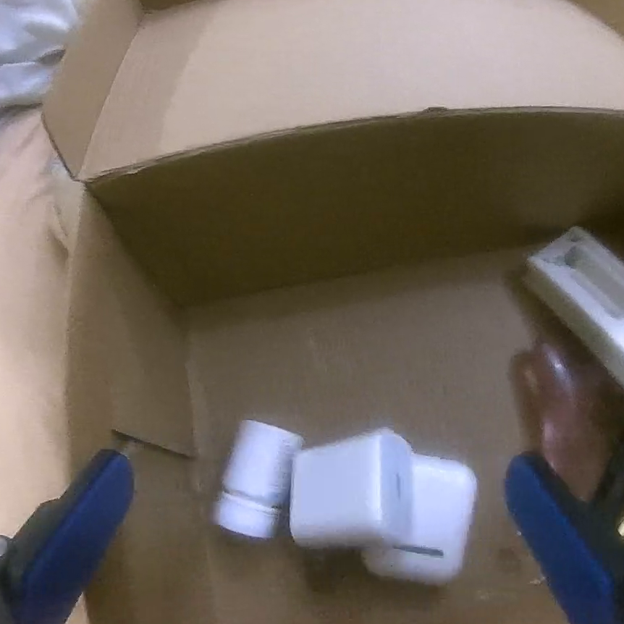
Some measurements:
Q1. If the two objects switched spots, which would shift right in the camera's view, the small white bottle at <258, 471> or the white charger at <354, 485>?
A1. the small white bottle

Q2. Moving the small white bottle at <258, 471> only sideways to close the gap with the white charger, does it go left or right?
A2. right

